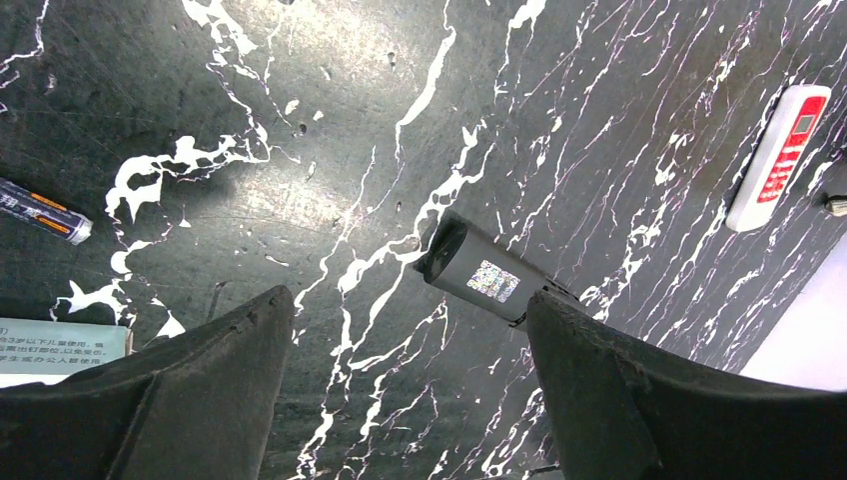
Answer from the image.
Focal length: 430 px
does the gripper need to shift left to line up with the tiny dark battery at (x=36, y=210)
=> Yes
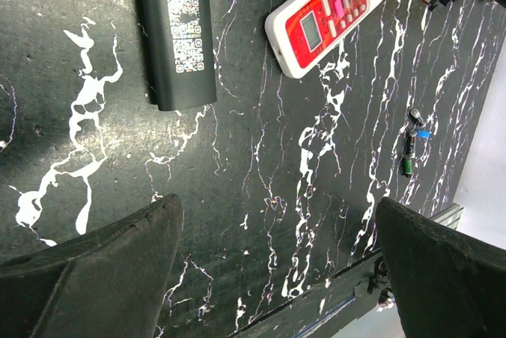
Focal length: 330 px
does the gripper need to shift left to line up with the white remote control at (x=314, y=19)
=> No
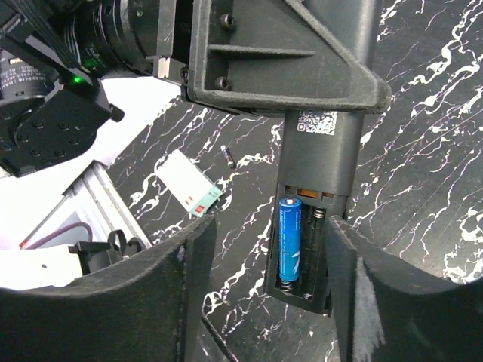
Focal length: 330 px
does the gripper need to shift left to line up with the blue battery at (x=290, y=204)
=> No
